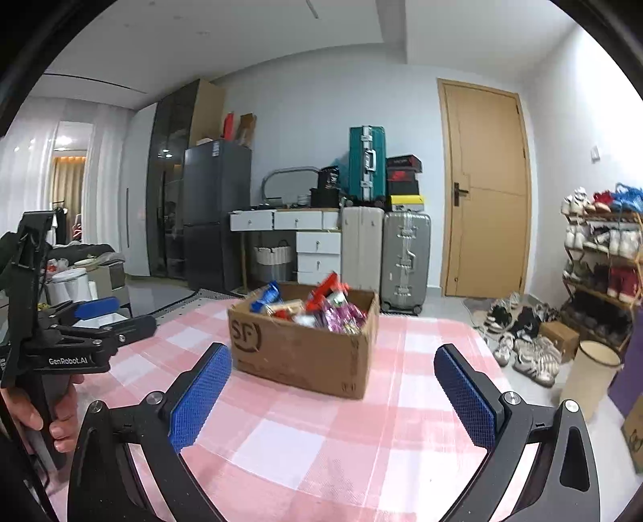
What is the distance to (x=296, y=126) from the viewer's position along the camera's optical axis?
2.501m

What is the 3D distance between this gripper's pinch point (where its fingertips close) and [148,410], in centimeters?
9.7

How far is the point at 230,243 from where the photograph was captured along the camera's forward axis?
97.24 inches

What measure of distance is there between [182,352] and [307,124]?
2.818 meters

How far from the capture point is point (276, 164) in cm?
263.4

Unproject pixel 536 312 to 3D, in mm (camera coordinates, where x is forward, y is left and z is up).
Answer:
(1571, -1778, -320)

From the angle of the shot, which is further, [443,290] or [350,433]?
[443,290]

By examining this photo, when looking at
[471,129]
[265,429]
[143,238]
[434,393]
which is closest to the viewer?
[265,429]

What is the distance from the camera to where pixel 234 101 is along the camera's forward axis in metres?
2.576

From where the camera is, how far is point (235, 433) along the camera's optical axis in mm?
245

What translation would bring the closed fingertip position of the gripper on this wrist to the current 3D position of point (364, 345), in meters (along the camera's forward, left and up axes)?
(0.197, -0.044, -0.059)

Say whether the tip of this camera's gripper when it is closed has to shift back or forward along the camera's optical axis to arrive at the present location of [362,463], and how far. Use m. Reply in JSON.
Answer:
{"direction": "forward", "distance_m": 0.084}

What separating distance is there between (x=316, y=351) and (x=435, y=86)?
3190mm

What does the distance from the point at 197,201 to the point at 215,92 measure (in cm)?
162.5

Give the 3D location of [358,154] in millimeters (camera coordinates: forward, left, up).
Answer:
(2050, -249, 1108)

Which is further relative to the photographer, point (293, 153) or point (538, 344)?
point (293, 153)

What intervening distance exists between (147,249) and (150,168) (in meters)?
1.156

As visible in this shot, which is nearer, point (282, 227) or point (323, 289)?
point (323, 289)

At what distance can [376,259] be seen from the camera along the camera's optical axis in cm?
214.8

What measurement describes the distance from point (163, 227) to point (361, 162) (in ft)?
8.331

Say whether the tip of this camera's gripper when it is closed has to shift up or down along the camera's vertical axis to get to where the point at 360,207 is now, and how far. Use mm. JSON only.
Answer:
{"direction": "up", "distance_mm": 635}

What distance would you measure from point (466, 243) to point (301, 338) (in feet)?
8.549

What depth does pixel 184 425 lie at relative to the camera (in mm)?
59

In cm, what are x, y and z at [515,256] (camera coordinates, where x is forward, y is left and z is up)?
(226.2, -213.2, 22.4)

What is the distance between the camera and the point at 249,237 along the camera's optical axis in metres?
2.570

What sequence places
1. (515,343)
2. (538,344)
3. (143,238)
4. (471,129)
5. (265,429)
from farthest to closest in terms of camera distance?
(143,238) > (471,129) > (515,343) > (538,344) > (265,429)

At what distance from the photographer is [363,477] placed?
0.193 m
